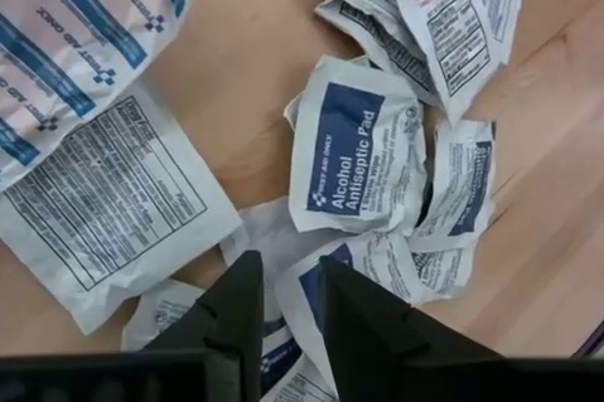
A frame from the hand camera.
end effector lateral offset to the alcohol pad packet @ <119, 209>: Left 0.04 m.
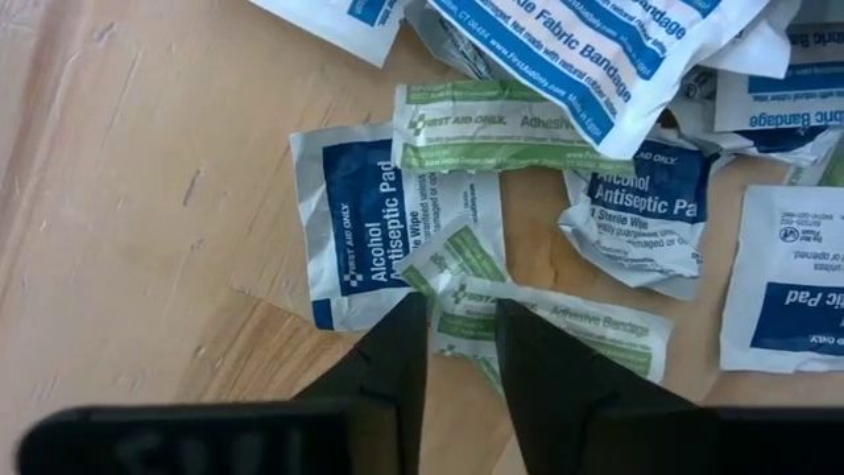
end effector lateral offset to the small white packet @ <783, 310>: Right 0.09 m.
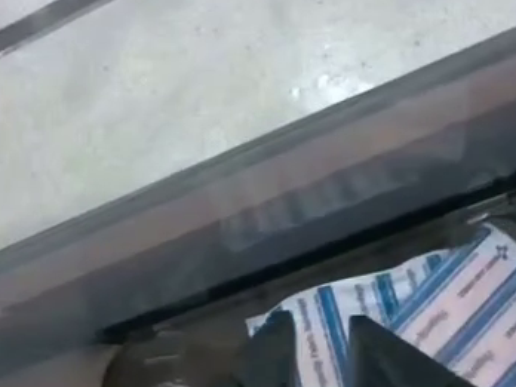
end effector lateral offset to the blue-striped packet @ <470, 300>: Right 0.05 m.
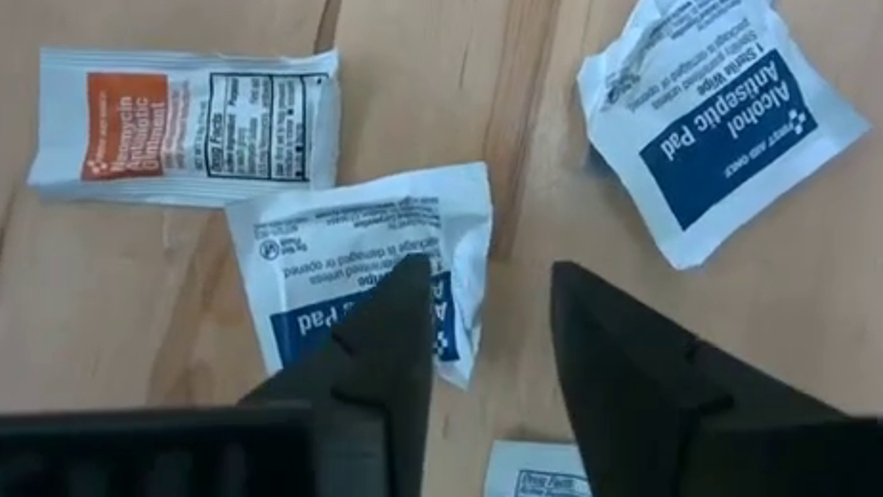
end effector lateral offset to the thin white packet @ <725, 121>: Right 0.05 m.
